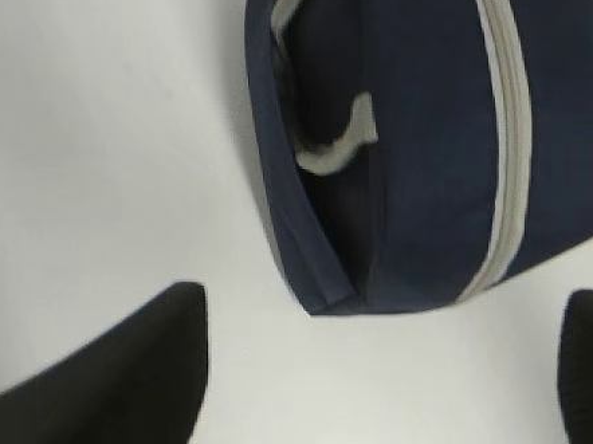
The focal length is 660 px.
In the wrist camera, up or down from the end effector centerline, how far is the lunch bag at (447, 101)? Up 1.1 cm.
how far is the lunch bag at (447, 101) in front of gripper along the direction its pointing 15.5 cm.
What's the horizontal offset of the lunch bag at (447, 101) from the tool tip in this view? Right 2.4 cm.
